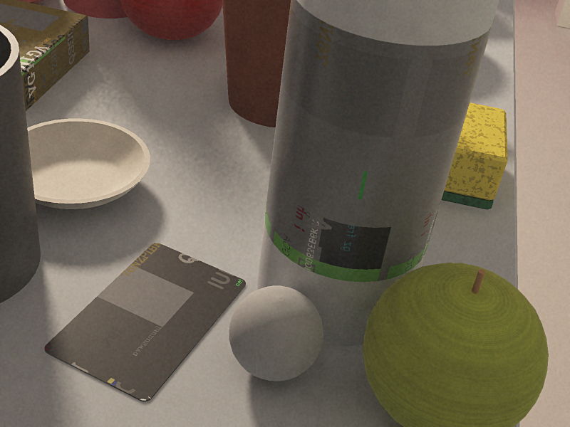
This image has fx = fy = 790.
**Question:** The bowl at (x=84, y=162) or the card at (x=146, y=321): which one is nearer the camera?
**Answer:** the card

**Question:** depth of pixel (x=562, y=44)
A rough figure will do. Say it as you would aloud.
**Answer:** two hundred thirty-five centimetres

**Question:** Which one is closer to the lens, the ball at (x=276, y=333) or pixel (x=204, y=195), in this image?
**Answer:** the ball at (x=276, y=333)

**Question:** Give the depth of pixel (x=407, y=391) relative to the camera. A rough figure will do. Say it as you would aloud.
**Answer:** twenty-nine centimetres

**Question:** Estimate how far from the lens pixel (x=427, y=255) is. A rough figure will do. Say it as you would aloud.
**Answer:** forty-two centimetres

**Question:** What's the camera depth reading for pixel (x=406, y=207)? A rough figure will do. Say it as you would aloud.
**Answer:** thirty-one centimetres

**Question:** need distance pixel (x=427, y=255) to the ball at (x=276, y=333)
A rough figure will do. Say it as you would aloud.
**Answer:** thirteen centimetres

